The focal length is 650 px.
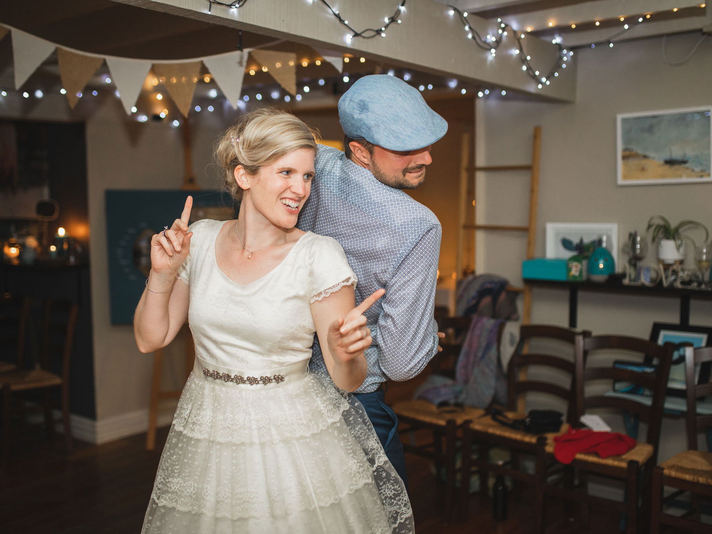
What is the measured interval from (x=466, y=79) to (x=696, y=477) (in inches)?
78.9

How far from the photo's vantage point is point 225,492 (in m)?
1.46

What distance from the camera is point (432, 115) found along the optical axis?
1.62 metres

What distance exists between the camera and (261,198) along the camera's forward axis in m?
1.53

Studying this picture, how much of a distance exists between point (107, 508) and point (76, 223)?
2100 millimetres

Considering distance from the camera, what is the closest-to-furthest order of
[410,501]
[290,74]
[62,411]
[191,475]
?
[191,475] → [290,74] → [410,501] → [62,411]

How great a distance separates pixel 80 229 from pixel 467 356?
2.89 m

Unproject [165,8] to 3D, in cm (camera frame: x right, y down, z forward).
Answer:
(-55, -75, 187)

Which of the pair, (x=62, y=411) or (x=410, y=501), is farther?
(x=62, y=411)

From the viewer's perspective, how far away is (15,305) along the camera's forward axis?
501 centimetres

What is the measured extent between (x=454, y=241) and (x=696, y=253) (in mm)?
3621

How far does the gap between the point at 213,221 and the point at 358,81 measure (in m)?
0.54

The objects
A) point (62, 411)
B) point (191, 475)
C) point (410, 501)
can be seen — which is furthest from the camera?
point (62, 411)

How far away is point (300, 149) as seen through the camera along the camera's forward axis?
1501 millimetres

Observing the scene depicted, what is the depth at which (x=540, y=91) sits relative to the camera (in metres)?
3.53

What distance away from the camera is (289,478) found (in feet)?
4.87

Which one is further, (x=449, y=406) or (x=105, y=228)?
(x=105, y=228)

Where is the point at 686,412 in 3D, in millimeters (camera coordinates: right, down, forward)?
(1622, 715, 3192)

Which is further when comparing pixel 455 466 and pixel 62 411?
pixel 62 411

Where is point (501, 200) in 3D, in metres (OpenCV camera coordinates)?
(0.95, -0.44, 4.25)

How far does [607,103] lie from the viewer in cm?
376

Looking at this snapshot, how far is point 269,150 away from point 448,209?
5.62 meters

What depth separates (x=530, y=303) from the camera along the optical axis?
406 cm
